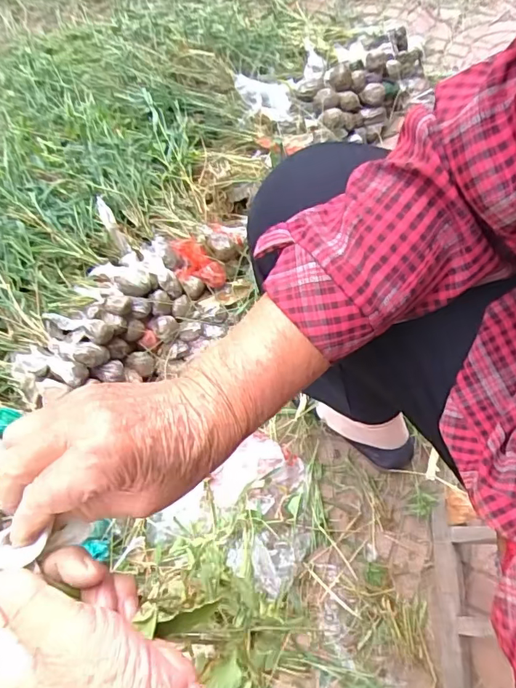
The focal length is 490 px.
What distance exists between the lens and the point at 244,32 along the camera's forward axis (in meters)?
1.16

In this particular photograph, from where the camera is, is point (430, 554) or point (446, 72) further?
point (446, 72)

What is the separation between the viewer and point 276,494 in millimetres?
714

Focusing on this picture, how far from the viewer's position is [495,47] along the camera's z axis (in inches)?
50.04

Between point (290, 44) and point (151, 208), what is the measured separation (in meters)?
0.57

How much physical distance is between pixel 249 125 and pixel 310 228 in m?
0.71

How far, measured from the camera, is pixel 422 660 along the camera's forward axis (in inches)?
24.47

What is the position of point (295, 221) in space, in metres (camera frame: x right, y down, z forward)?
(0.025, -0.083, 0.328)

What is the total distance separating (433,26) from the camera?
4.124ft

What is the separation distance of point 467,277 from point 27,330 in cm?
60.5

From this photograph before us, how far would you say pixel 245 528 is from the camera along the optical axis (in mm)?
687

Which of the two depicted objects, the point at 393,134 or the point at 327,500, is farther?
the point at 393,134

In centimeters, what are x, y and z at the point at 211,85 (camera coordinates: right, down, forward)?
(-9.7, -54.1, 101.7)

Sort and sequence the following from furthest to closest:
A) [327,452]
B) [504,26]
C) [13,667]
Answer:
1. [504,26]
2. [327,452]
3. [13,667]

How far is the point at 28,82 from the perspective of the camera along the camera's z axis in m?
1.29

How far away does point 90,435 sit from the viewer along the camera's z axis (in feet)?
0.78

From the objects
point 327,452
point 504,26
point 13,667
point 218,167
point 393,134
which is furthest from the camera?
point 504,26

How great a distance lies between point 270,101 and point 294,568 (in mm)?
843

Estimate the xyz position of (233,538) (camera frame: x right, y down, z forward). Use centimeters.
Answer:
(-3.5, 27.2, 68.0)

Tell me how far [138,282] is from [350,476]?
0.44m

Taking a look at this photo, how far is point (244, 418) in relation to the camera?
0.28m

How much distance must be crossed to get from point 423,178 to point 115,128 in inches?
33.54
